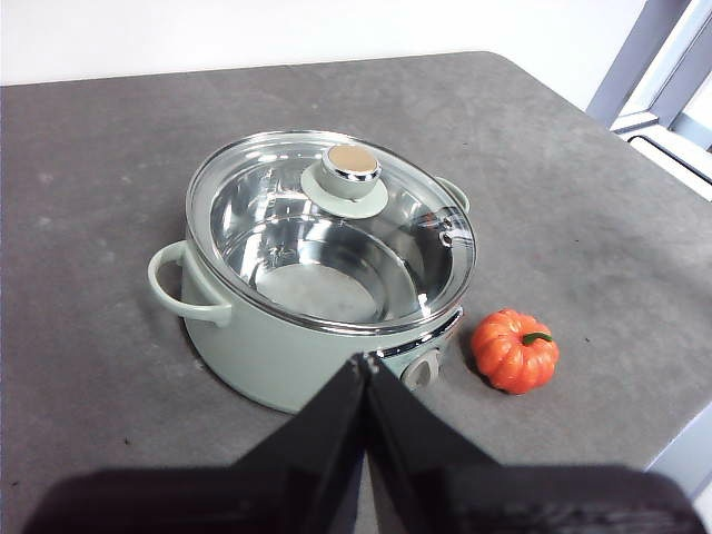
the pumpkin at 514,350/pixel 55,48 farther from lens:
Pixel 55,48
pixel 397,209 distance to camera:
50.0 cm
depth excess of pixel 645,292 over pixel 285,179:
19.0 cm
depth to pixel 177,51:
76.6 cm
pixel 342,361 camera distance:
35.6 cm
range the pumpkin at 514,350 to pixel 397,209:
17.5 cm
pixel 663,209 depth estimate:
82.9 cm
